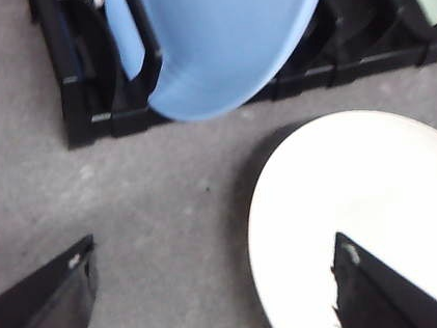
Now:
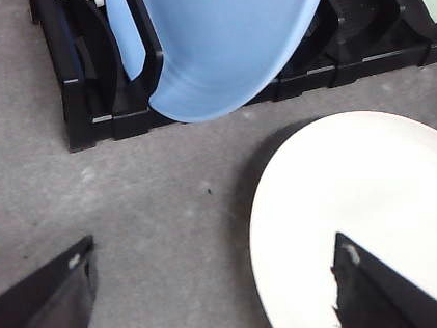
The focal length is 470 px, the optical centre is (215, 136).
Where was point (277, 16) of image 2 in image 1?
[275, 13]
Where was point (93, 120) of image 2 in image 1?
[93, 119]
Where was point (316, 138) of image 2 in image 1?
[314, 137]
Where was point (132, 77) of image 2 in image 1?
[131, 76]
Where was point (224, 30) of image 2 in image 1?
[223, 29]
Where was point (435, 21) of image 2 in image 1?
[434, 22]
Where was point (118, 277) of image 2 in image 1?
[117, 275]
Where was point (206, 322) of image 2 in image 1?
[204, 320]
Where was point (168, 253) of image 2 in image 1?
[167, 251]
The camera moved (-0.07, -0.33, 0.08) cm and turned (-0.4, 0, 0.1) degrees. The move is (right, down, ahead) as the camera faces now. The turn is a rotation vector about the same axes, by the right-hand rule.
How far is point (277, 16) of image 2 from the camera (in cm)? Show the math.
In image 1: (275, 13)
Lens distortion: small
Without the rotation = (275, 13) rotated by (0.4, 0, -0.1) degrees = (275, 9)
Disparity in y = 9 − 16 = -7 px, too small to triangulate
Depth ≈ 23.7 cm
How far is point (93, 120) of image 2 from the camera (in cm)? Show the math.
In image 1: (93, 119)
Lens distortion: small
Without the rotation = (93, 119) rotated by (0.4, 0, -0.1) degrees = (93, 116)
Disparity in y = 116 − 120 = -4 px, too small to triangulate
Depth ≈ 30.1 cm
